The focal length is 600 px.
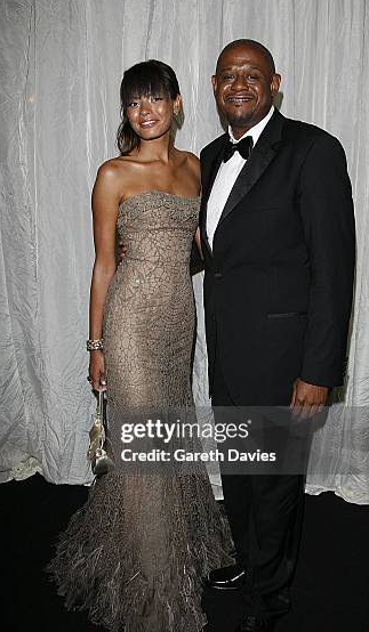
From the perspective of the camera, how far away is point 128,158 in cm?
202

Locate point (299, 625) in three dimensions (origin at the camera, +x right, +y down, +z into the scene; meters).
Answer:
(0.40, 1.09, 2.07)

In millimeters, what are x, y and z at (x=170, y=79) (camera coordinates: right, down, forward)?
(-45, -777, 1967)

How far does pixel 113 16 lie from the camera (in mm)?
2616

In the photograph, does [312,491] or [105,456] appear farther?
[312,491]

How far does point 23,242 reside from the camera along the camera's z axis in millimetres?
2888

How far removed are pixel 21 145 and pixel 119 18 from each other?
2.34ft

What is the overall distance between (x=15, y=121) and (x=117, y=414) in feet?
4.93

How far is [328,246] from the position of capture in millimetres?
1699

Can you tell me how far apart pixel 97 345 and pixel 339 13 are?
1760mm

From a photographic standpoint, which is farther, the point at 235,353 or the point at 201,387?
the point at 201,387

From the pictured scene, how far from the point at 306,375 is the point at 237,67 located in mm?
977

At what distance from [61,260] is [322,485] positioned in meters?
1.69

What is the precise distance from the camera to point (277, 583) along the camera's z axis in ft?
6.52

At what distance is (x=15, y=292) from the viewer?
295 centimetres

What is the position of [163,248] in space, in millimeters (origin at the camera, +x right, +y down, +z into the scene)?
(-68, -227, 1993)

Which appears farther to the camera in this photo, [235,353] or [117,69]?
[117,69]

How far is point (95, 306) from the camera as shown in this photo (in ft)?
7.00

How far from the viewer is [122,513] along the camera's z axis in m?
2.11

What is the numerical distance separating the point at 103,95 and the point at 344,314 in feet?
5.13

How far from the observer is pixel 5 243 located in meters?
2.91
